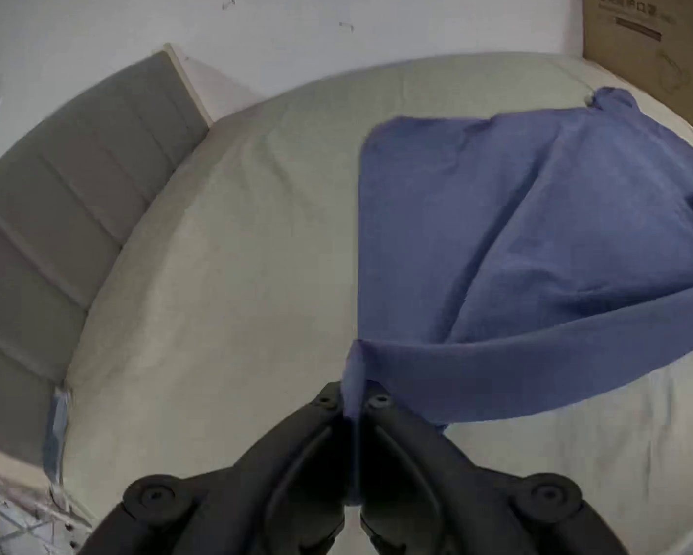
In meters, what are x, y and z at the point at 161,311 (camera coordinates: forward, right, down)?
(0.296, -0.230, 0.043)

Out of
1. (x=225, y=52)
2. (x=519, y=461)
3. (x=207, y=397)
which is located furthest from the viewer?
(x=225, y=52)

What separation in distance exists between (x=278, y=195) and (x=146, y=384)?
0.943ft

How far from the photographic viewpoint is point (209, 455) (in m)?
0.176

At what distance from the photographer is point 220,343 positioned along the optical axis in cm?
24.0

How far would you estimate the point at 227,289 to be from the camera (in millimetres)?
282

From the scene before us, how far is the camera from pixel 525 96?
0.387m

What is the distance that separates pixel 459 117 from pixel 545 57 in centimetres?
68.9

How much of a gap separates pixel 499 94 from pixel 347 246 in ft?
1.495

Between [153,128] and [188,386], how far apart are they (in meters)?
0.740

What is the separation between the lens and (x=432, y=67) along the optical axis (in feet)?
1.960

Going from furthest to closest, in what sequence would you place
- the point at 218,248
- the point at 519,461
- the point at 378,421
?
the point at 218,248 → the point at 519,461 → the point at 378,421

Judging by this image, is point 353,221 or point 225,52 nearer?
point 353,221

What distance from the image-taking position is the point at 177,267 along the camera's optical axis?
33.7 centimetres

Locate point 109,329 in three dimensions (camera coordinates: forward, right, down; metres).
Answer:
(0.313, -0.353, 0.080)

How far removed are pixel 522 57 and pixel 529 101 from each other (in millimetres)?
490

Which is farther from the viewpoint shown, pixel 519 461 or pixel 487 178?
pixel 487 178

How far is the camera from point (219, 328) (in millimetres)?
252

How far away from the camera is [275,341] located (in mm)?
226

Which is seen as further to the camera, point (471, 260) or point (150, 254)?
point (150, 254)

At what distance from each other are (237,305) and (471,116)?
43.4cm

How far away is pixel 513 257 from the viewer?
0.646ft

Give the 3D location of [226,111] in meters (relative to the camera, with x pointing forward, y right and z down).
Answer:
(0.869, -0.459, -0.623)
